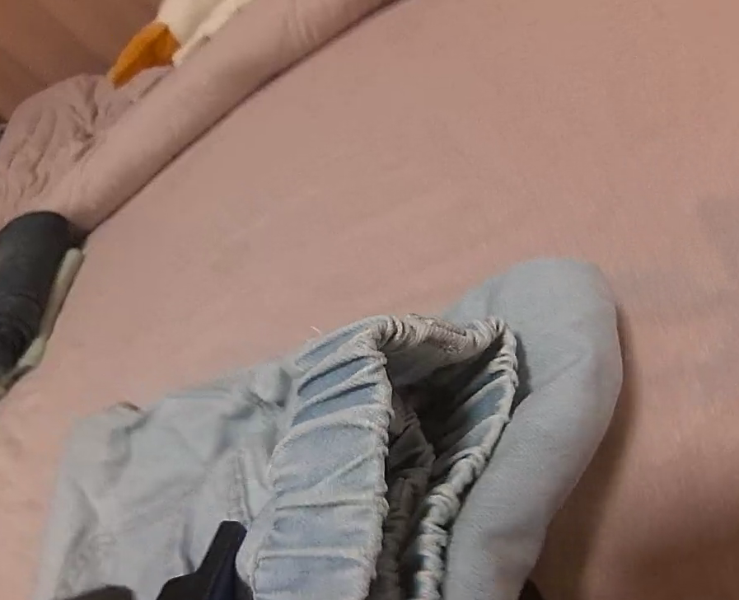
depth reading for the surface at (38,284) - 0.53 m
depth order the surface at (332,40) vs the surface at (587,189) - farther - The surface at (332,40)
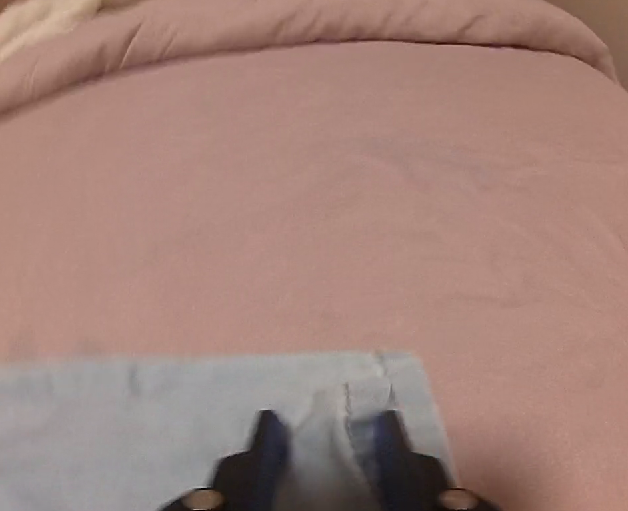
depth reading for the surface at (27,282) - 0.18 m
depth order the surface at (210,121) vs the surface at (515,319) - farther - The surface at (210,121)
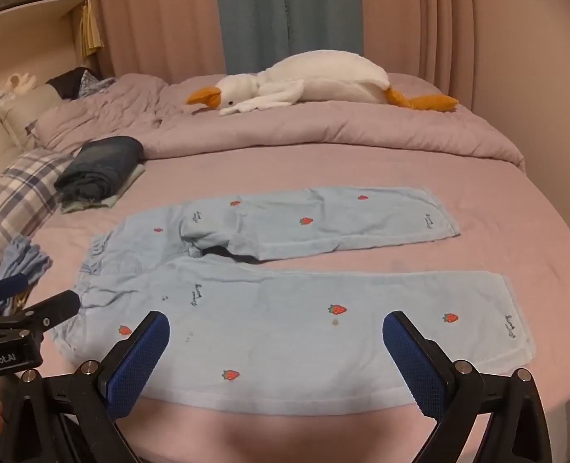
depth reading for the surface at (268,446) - 0.18 m
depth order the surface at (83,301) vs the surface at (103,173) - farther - The surface at (103,173)
